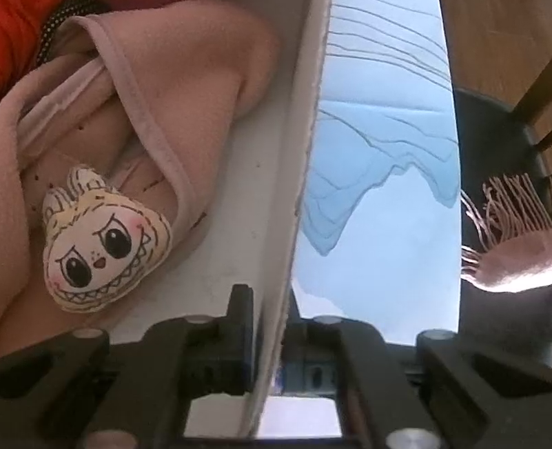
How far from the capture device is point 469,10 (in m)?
1.267

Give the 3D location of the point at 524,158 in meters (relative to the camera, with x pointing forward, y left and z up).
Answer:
(0.613, -0.324, 0.080)

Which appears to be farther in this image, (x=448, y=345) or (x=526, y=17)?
(x=526, y=17)

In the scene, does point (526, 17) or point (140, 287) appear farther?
point (526, 17)

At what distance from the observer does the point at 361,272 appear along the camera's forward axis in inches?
9.08

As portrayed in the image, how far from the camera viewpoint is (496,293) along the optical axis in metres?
0.551

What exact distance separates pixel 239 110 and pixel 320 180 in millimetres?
51

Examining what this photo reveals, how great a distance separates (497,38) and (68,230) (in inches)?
53.09

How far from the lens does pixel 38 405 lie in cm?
6.2

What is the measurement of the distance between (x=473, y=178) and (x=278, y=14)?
43.4cm

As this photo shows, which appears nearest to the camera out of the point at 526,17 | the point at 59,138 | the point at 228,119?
the point at 59,138

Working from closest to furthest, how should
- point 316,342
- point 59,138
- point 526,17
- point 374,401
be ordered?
1. point 374,401
2. point 316,342
3. point 59,138
4. point 526,17

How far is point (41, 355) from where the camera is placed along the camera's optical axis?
0.076 m

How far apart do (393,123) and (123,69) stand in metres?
0.138

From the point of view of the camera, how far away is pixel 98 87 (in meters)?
0.207

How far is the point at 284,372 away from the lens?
3.96 inches

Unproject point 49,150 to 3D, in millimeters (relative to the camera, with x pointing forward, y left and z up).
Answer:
(200, 95, 30)

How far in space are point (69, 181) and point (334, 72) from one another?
152 mm

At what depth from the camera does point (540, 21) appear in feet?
4.214

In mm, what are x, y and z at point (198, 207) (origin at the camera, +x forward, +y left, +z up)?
(211, 32, 7)

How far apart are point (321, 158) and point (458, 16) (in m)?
1.229

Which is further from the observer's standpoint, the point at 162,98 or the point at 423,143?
the point at 423,143

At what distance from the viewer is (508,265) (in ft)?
1.720
